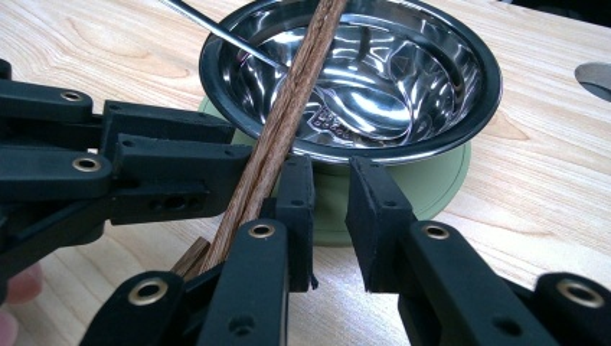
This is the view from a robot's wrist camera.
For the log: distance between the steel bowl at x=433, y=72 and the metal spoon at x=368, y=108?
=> 0.039 m
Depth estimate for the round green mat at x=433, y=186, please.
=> 0.159 m
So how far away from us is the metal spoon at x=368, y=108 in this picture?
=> 0.178 m
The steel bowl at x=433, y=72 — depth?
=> 0.170 m
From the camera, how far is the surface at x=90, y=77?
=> 0.217 m
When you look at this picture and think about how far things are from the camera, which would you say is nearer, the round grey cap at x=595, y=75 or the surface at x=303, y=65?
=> The surface at x=303, y=65
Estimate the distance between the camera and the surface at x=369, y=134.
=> 0.174 m
